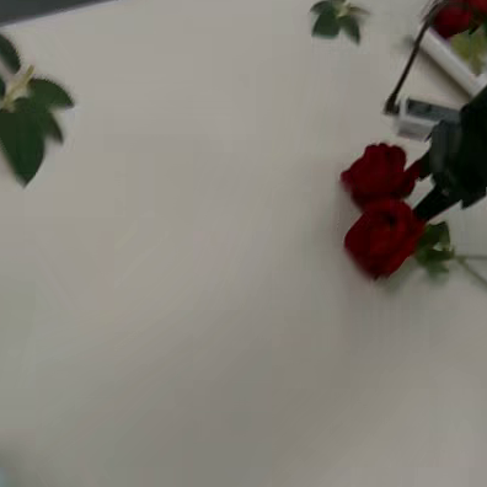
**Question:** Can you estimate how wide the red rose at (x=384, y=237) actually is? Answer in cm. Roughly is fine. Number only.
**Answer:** 8

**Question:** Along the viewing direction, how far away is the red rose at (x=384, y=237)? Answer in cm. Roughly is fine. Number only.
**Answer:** 52

